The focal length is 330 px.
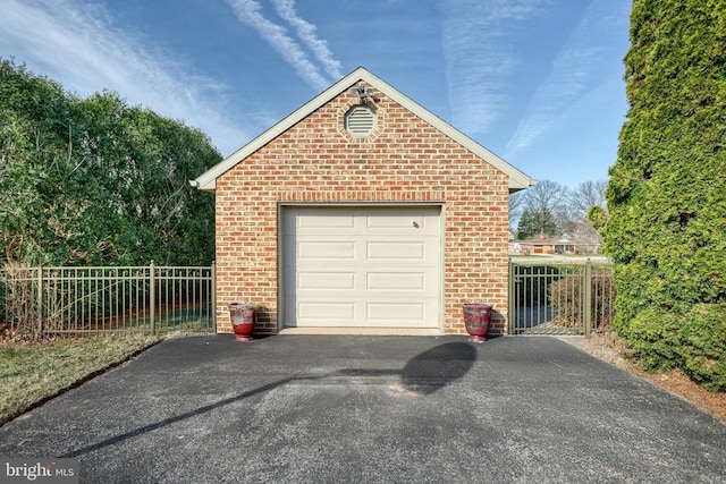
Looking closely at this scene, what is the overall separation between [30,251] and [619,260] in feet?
34.0

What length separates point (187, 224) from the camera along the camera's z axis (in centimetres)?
986

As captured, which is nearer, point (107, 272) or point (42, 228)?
point (42, 228)

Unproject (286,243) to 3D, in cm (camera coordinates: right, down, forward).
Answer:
(-153, 2, 652)

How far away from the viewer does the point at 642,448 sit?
285 centimetres

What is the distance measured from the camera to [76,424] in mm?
3211

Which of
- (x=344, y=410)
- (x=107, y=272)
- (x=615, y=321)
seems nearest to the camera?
(x=344, y=410)

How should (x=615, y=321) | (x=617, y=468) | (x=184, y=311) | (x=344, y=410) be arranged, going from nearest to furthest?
(x=617, y=468)
(x=344, y=410)
(x=615, y=321)
(x=184, y=311)

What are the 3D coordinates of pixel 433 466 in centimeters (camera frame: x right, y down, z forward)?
(57, 180, 261)

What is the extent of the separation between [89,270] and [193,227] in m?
3.62

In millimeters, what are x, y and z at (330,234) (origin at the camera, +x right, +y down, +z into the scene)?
(-642, -158, 6469)

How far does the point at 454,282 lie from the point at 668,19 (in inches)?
185

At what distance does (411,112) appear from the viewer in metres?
6.20

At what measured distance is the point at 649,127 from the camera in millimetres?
4410

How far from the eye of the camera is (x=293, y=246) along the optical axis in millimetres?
6512

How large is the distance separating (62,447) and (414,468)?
305 cm

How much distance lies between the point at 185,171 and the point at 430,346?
8.99 meters

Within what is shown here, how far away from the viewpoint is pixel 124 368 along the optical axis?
15.3 ft

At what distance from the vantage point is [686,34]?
4.05m

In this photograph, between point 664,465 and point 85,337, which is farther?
point 85,337

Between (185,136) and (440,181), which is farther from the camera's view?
(185,136)

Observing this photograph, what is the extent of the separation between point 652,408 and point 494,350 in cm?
208

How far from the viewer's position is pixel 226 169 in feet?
20.7
